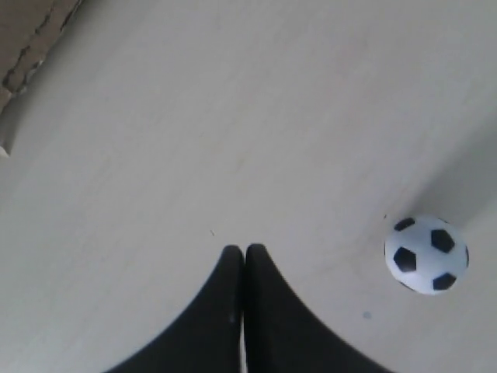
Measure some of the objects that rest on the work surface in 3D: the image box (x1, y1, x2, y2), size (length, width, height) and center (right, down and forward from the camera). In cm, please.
small soccer ball: [384, 215, 469, 295], [3.3, 2.9, 3.7], [7.9, 2.8, 18.4] cm

